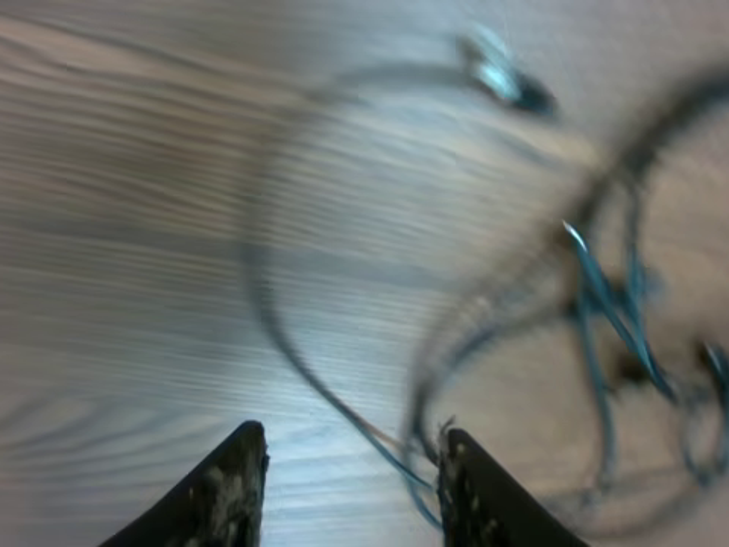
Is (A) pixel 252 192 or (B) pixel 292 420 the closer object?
(A) pixel 252 192

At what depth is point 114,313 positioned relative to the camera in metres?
0.221

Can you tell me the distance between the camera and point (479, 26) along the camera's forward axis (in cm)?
19.8

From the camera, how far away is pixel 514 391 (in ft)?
0.859

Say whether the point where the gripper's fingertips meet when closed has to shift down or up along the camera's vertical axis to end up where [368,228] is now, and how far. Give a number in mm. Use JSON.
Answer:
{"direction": "up", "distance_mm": 54}

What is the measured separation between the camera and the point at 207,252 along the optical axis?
0.216 metres

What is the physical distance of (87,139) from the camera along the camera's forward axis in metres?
0.195

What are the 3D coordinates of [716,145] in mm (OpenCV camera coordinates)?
(163, -59, 228)

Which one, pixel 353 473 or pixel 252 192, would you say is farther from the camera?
pixel 353 473

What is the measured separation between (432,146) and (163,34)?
0.376ft

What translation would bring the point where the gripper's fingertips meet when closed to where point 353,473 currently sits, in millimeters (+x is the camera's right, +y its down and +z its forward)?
(-4, 75, 172)

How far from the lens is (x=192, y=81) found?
0.192m

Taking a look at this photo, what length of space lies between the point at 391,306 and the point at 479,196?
0.212ft

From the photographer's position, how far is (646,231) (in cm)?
23.9

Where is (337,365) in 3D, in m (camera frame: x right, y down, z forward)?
(-0.013, 0.045, 0.243)

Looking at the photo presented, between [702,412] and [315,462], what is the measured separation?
0.223 m

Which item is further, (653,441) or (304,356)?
(653,441)

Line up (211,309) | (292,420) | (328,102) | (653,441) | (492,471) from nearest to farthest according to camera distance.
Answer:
(492,471)
(328,102)
(211,309)
(292,420)
(653,441)

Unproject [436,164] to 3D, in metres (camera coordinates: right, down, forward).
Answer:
(0.031, -0.047, 0.215)

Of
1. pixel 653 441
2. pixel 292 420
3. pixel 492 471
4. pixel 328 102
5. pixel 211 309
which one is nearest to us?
pixel 492 471

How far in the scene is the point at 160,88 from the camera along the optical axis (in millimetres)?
192

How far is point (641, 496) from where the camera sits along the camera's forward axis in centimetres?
30.0

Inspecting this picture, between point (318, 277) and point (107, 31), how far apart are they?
0.127 meters

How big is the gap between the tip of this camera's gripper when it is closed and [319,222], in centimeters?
13.6

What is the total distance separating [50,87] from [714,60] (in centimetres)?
27.5

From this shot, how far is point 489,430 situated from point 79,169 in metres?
0.235

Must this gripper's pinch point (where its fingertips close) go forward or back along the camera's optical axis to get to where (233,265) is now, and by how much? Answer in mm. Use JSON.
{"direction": "forward", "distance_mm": 124}
